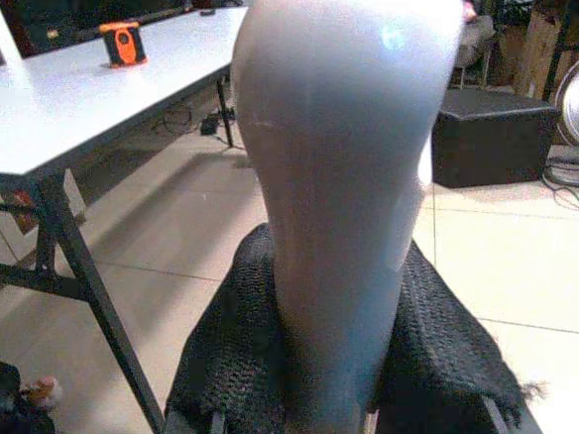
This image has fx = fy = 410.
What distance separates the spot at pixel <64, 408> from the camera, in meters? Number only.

0.911

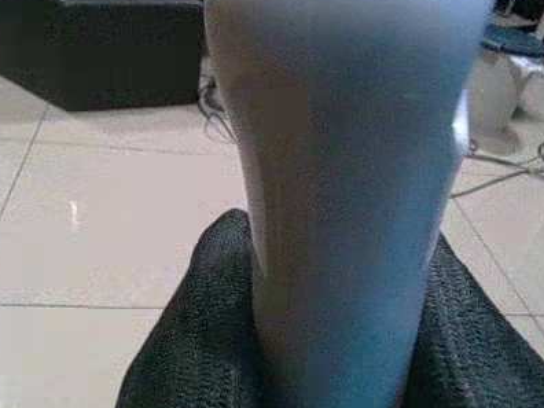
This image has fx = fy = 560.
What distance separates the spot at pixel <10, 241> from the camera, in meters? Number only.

0.992

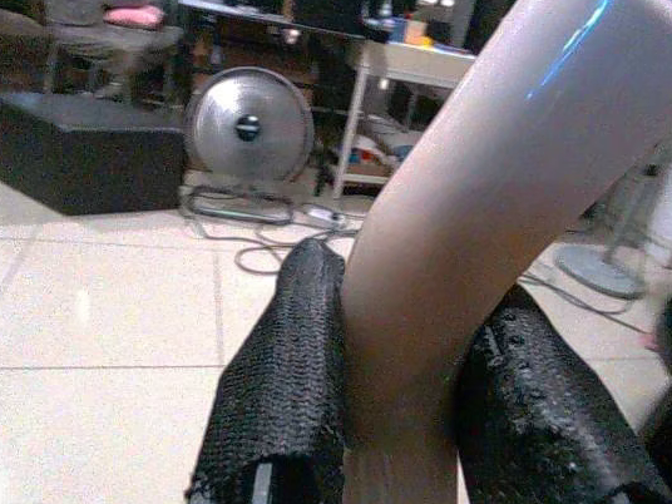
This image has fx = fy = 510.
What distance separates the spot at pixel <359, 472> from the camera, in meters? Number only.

0.079

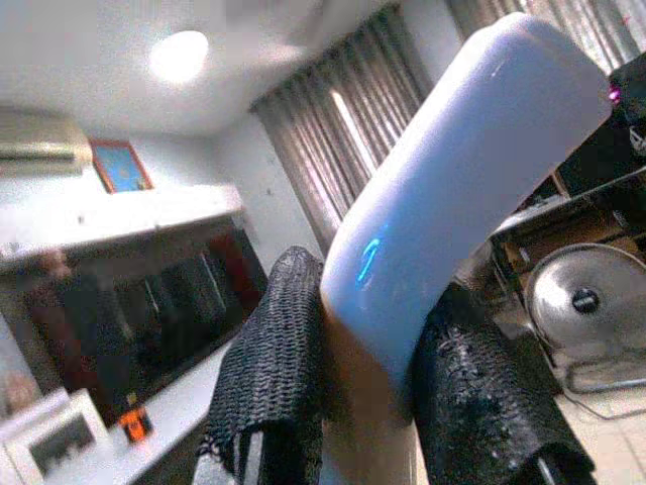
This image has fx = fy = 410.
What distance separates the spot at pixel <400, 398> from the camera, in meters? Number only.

0.073

